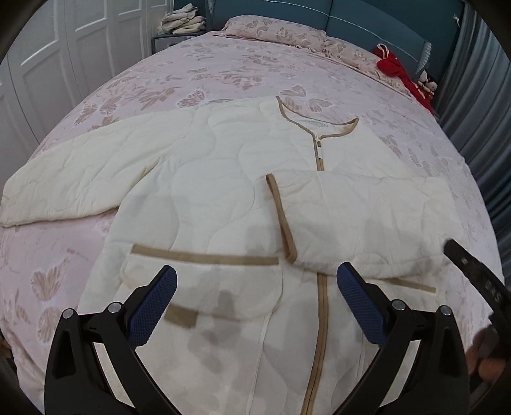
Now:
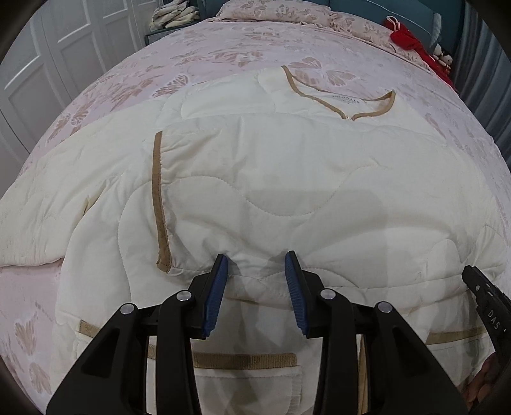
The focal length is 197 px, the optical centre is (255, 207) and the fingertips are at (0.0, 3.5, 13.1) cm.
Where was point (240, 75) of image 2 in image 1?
[247, 101]
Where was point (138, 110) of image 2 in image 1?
[173, 115]
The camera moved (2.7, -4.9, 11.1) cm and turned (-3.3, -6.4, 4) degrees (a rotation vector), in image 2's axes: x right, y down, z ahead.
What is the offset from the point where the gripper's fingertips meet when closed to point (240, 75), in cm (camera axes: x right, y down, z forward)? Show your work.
Same point in image 1: (247, 101)
Lens distortion: large, but it mostly cancels out here
With the camera's turn undone = (247, 101) rotated by (3.3, 6.4, -4) degrees = (261, 86)
Disparity in x = 261 - 240 = 21 px
Pixels from centre = 261 - 255 = 6 px
Depth = (focal length * move right - pixels from centre * move ahead) / disparity = (197 * 2.7 - 6 * 11.1) / 21 = (531.9 - 66.6) / 21 = 465.3 / 21 = 22.2 cm
Right of the camera ~ -2.0 cm
Down from the camera ~ -17.7 cm
From the fingertips = (right, down, depth) - fingertips = (-2.0, -17.7, 22.2) - (0.0, 3.5, 13.1) = (-2.0, -21.2, 9.1) cm
Is that point where the fingertips would close? no
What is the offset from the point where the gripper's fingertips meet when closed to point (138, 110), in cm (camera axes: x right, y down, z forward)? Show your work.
Same point in image 1: (173, 115)
Lens distortion: too large to triangulate
Estimated depth ~ 19.6 cm
Right of the camera ~ -14.8 cm
Down from the camera ~ -12.3 cm
From the fingertips = (right, down, depth) - fingertips = (-14.8, -12.3, 19.6) - (0.0, 3.5, 13.1) = (-14.8, -15.8, 6.5) cm
Is that point where the fingertips would close? no
